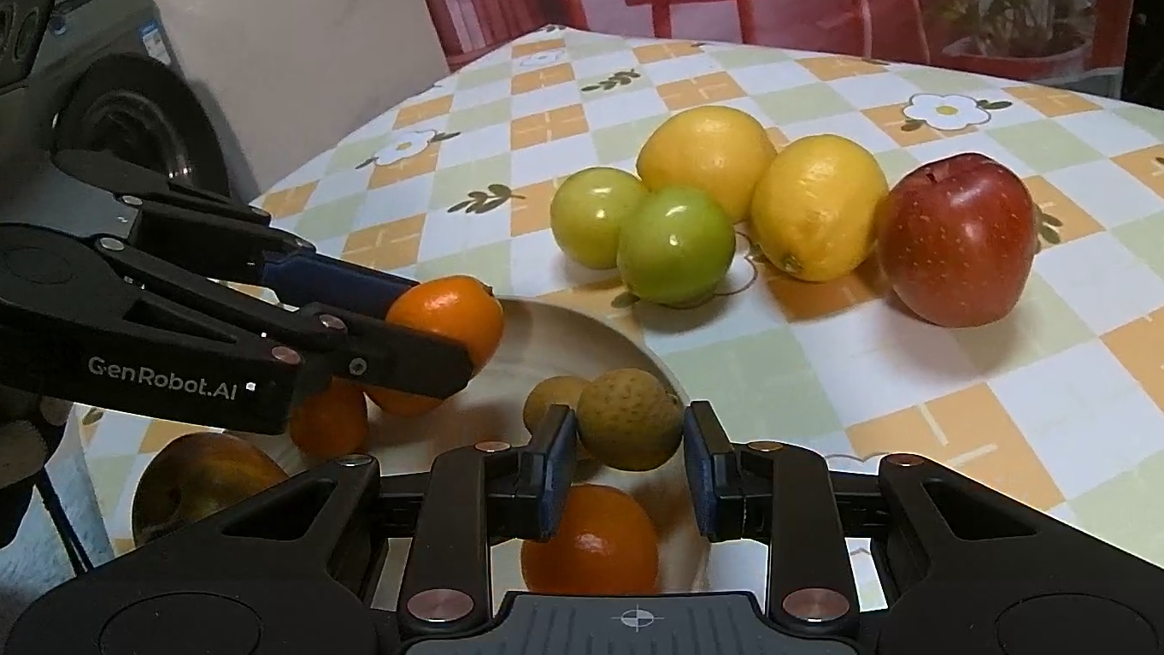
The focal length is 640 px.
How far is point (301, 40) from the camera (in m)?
1.089
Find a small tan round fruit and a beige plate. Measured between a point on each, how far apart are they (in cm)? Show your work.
Small tan round fruit: at (627, 413), depth ≈ 14.5 cm
Beige plate: at (547, 340), depth ≈ 23.8 cm
Offset across the image ≈ 3.1 cm
Depth offset = 23.8 − 14.5 = 9.3 cm
Total distance = √(offset across the image² + depth offset²) = √(3.1² + 9.3²) = 9.8 cm
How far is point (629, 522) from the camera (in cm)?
15.2
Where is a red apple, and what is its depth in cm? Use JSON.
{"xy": [960, 221], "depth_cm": 18.7}
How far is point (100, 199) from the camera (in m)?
0.143
